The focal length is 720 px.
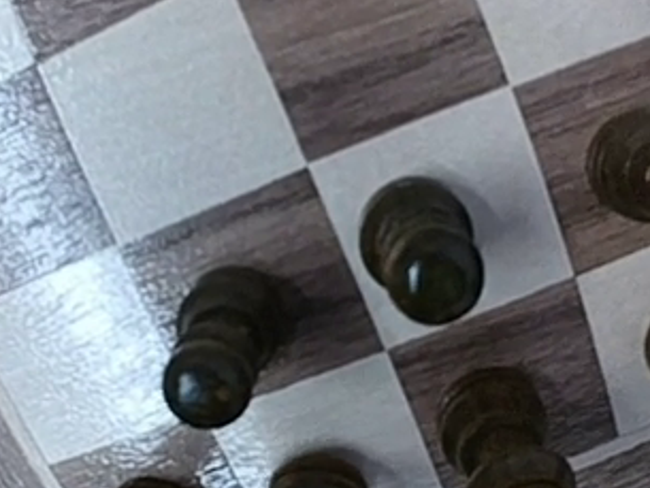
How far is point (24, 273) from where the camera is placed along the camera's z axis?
0.105 meters

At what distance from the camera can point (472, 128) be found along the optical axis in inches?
3.89

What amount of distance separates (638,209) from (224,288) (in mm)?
58

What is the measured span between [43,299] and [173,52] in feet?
0.141

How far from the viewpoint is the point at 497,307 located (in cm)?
10.5

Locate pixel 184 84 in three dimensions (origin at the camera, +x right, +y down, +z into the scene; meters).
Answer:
(-0.020, -0.022, 0.098)

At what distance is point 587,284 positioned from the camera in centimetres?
10.4

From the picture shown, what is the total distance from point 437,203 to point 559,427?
0.044 metres

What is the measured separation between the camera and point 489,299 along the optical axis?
10.5 cm

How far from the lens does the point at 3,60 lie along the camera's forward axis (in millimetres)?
98

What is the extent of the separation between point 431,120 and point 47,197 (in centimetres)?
5.7

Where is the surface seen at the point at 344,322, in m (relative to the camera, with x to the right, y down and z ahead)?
(0.003, 0.012, 0.106)

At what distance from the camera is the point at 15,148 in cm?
10.1

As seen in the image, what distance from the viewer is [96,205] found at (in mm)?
103

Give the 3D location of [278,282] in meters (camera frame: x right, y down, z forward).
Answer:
(-0.007, 0.006, 0.105)

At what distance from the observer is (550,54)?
9.6 centimetres
